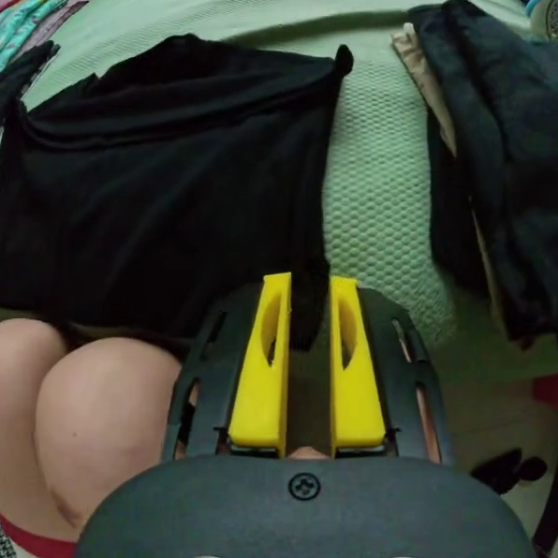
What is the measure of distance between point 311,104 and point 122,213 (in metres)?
0.192

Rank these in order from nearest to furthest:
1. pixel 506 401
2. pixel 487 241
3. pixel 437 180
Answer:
1. pixel 487 241
2. pixel 437 180
3. pixel 506 401

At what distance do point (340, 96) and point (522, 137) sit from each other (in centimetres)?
16.9

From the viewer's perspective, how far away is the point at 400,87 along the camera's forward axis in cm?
20.9

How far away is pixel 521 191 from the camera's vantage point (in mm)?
109

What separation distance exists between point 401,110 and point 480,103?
8.3 cm

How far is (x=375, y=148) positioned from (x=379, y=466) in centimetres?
22.7

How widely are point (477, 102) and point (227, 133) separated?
21.0cm

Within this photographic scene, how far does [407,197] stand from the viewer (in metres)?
0.184

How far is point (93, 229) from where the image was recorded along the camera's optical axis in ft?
0.670

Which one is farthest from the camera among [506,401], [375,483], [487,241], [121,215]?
[506,401]

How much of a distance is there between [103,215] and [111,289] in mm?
69

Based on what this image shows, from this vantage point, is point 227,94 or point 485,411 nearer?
point 227,94

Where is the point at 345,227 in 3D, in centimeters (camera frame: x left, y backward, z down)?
(-4.9, -18.6, -3.9)

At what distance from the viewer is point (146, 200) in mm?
203

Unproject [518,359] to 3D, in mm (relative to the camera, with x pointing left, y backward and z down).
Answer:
(-237, -182, 80)

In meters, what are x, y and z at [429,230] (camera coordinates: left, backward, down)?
(-0.114, -0.177, -0.038)

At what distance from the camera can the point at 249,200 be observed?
0.639 ft

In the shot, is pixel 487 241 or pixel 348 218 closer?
pixel 487 241

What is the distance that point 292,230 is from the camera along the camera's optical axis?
0.187 metres

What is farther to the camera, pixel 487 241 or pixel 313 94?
pixel 313 94

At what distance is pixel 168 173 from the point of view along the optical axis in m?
0.208

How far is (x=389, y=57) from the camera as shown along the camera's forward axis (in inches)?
8.62
